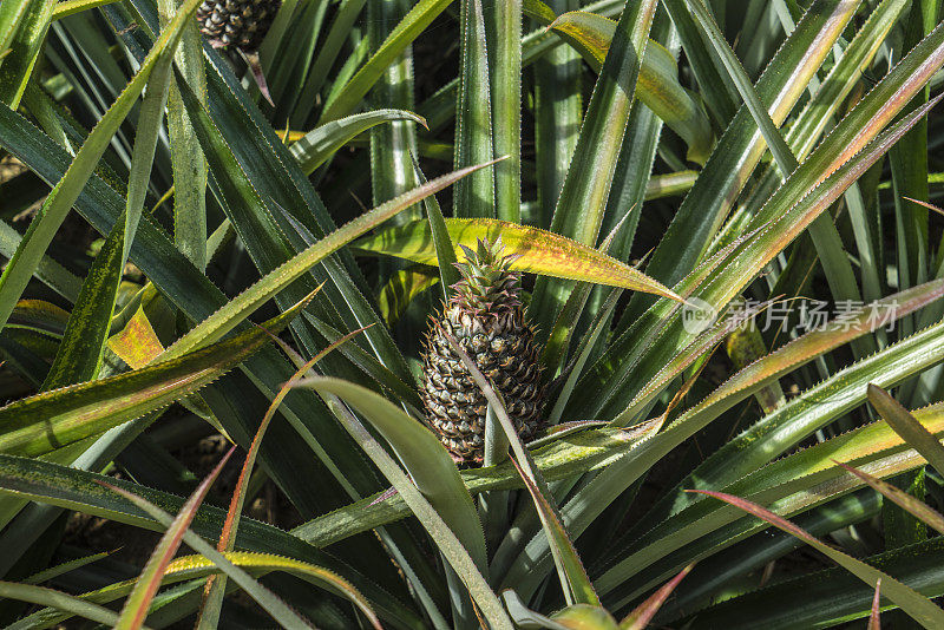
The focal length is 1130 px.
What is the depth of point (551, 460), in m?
0.999
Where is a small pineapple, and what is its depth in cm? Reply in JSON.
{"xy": [490, 350], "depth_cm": 101.5}
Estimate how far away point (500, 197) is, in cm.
126.4
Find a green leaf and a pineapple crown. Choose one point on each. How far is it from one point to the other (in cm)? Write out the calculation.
Green leaf: at (485, 480), depth ≈ 100.7 cm
Pineapple crown: at (486, 280), depth ≈ 99.3 cm
Gap across the image ≈ 17.9 cm
Depth gap = 100.7 - 99.3 = 1.4 cm
Distance = √(gap across the image² + depth gap²) = √(17.9² + 1.4²) = 18.0 cm
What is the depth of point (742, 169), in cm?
118.4
